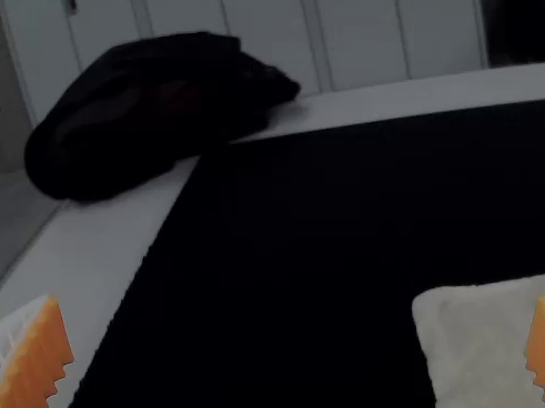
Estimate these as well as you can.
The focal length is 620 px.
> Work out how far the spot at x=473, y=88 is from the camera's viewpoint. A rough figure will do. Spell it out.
Nine hundred sixty-three millimetres.
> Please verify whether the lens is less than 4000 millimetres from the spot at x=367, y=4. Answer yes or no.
Yes.
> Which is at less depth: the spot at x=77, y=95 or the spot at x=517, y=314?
The spot at x=517, y=314.
